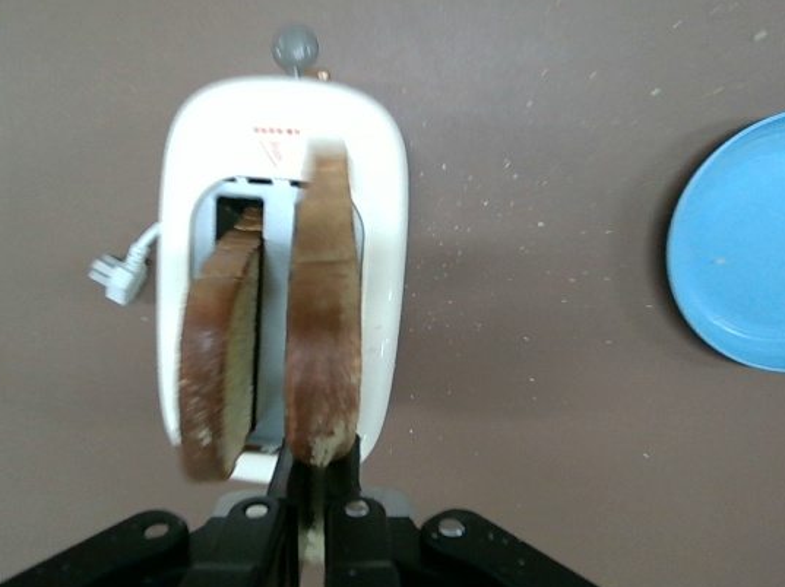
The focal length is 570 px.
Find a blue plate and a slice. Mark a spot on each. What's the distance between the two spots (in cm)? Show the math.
Blue plate: pixel (741, 248), depth ≈ 43.0 cm
Slice: pixel (220, 324), depth ≈ 22.7 cm
Gap across the image ≈ 35.1 cm
Depth gap = 43.0 − 22.7 = 20.3 cm
Total distance = √(gap across the image² + depth gap²) = √(35.1² + 20.3²) = 40.5 cm
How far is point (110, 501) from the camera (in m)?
0.501
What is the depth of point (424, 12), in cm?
41.8
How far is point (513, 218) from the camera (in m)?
0.441
